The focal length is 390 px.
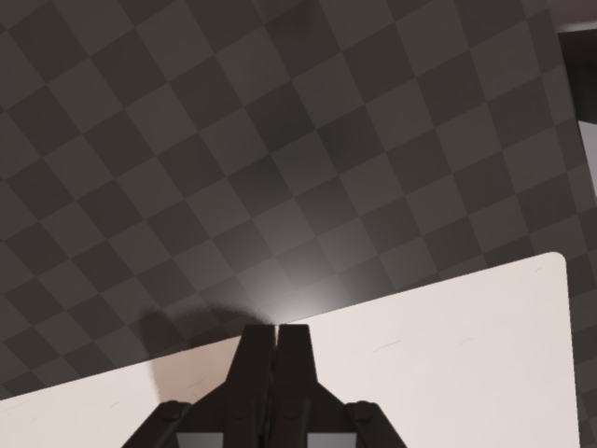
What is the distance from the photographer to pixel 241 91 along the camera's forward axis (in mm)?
176

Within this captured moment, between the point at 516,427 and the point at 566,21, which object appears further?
the point at 566,21

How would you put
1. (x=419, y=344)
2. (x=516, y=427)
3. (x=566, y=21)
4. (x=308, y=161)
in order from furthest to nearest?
1. (x=566, y=21)
2. (x=516, y=427)
3. (x=419, y=344)
4. (x=308, y=161)

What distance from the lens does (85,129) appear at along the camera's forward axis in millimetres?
184

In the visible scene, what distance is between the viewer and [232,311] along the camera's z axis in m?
0.223

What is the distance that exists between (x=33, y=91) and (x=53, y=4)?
40 mm

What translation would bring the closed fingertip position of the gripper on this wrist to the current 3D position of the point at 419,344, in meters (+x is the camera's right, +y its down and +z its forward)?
(0.078, 0.035, 0.116)

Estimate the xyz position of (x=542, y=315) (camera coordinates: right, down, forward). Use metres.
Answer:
(0.140, 0.052, 0.222)

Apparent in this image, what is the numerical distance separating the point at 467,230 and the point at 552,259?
0.168ft

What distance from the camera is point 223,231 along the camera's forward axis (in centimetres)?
20.4

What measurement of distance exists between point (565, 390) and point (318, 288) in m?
0.174

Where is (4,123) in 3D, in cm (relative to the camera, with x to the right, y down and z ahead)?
(-14.0, -4.8, 18.3)

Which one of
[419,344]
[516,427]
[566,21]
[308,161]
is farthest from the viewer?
[566,21]

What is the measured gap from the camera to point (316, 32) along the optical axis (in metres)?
0.167

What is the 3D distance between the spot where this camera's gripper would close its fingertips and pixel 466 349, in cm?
16.3

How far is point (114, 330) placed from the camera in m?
0.230

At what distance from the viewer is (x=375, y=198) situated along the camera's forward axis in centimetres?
19.6

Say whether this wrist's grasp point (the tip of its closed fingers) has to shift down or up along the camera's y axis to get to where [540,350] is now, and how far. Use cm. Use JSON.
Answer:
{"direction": "down", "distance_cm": 3.9}

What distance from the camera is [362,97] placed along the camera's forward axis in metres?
0.177

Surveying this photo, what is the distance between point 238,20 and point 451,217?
0.453 feet

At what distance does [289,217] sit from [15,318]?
17.4 cm

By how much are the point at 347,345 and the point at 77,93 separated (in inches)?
7.65

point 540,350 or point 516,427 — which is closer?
point 540,350

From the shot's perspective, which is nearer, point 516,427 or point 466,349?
point 466,349

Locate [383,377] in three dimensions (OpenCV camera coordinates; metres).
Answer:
(0.053, 0.096, 0.241)

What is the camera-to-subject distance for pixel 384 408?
25.1 cm
